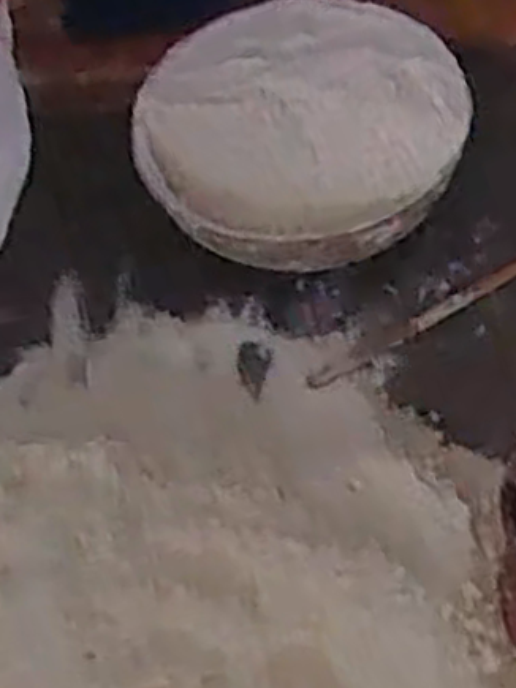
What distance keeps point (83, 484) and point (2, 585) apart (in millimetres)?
55

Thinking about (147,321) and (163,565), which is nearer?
(163,565)

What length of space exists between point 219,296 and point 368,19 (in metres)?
0.19

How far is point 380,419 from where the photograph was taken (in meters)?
0.58

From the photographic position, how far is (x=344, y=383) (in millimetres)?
603

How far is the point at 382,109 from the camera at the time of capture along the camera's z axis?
618mm

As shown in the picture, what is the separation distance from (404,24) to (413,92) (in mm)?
60

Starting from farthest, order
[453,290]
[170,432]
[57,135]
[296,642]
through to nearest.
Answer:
[57,135] → [453,290] → [170,432] → [296,642]

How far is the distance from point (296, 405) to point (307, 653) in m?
0.14

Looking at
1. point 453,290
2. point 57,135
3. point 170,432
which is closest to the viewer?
point 170,432

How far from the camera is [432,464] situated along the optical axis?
55.4 centimetres

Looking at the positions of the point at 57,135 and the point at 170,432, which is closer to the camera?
the point at 170,432

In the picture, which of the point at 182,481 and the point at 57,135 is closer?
the point at 182,481

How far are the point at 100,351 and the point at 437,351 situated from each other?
0.597 ft

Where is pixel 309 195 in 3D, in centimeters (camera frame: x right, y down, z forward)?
(2.8, -8.1, 61.0)

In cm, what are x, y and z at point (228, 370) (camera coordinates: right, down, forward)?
(-1.5, 1.4, 61.8)

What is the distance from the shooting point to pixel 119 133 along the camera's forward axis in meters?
0.73

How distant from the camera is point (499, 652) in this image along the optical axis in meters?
0.48

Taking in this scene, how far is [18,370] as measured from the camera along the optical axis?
2.038 ft

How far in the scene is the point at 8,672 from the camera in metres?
0.53

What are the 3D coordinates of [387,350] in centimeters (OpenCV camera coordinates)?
(7.0, 0.3, 61.6)

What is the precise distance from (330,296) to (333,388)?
0.07m

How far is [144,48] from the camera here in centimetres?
74.3
